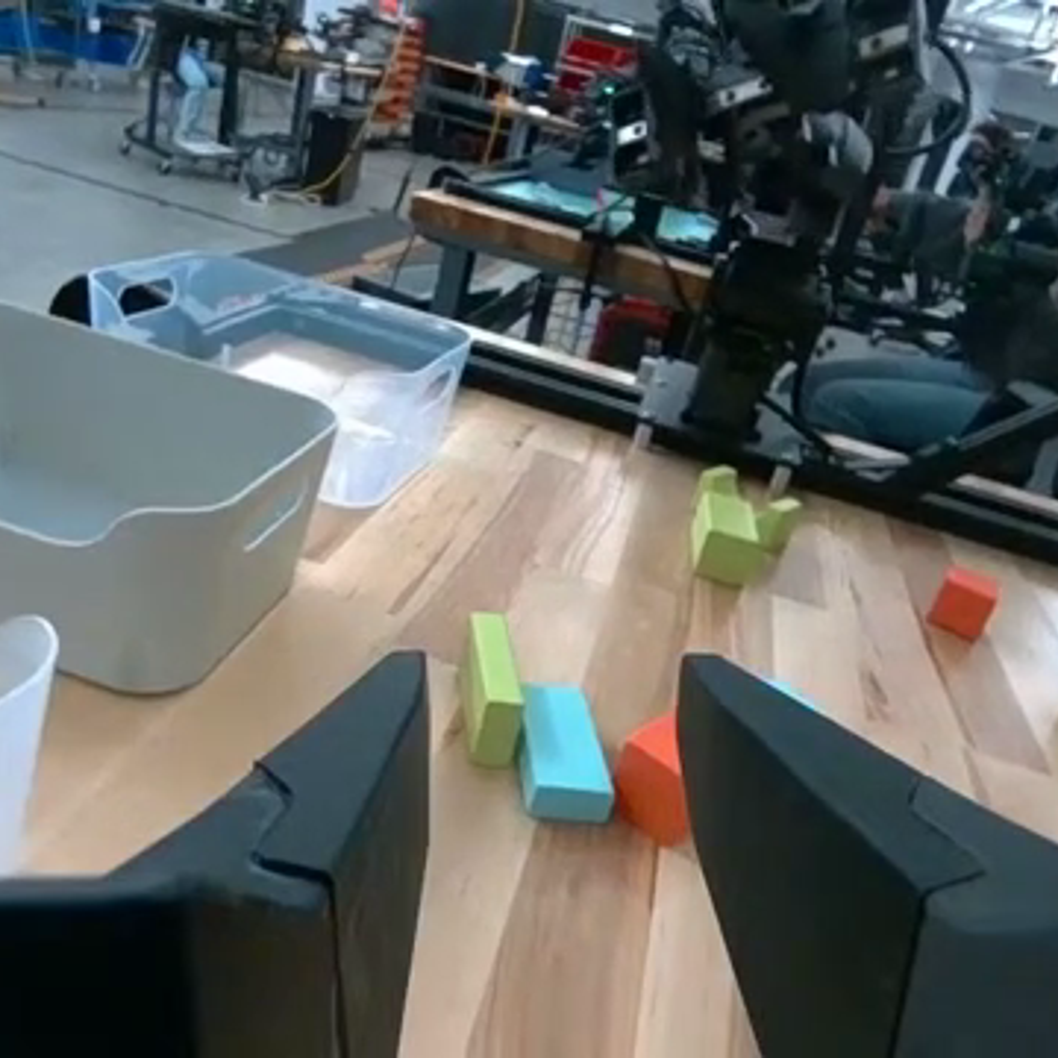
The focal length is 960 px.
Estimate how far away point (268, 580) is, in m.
0.39
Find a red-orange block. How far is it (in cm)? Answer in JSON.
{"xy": [650, 794], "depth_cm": 33.7}
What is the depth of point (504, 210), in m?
1.85
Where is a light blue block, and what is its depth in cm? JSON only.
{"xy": [559, 750], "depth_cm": 34.9}
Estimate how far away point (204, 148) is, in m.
4.96
